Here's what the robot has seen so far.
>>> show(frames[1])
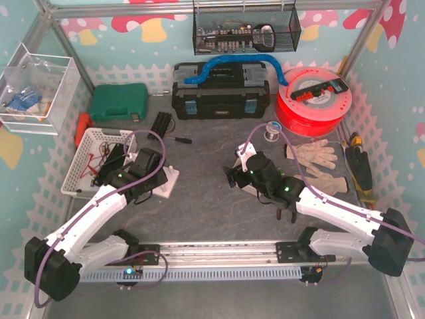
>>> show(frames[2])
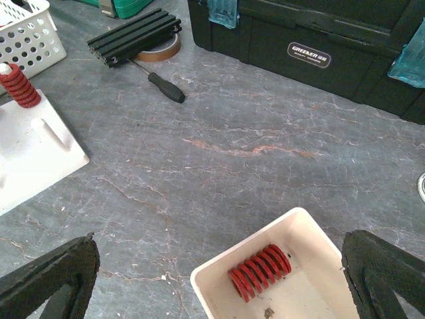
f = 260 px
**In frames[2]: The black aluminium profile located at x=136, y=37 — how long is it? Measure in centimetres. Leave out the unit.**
15.3

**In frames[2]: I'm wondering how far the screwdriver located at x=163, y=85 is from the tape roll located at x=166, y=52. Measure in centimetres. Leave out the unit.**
8.1

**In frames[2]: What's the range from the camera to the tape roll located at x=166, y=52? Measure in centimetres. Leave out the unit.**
42.3

